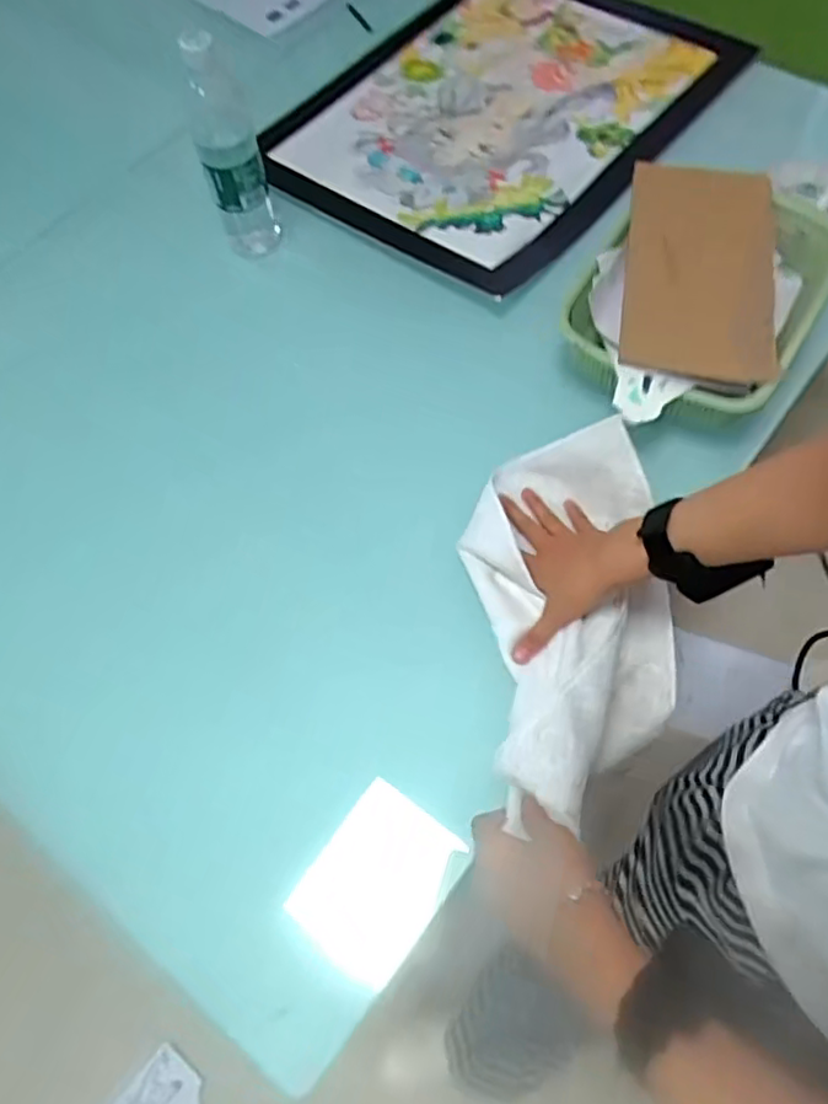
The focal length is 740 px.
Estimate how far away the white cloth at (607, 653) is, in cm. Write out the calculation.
Edges: (514, 460), (578, 833)
Actual size ~ 31.9 cm
Apparent size = sqrt((578 - 514)**2 + (833 - 460)**2) = 378 px
Depth = focal length * actual size / apparent size = 740 * 31.9 / 378 = 62.4 cm
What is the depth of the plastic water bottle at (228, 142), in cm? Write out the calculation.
Edges: (194, 30), (257, 256)
Actual size ~ 26.8 cm
Apparent size = sqrt((257 - 194)**2 + (256 - 30)**2) = 235 px
Depth = focal length * actual size / apparent size = 740 * 26.8 / 235 = 84.4 cm
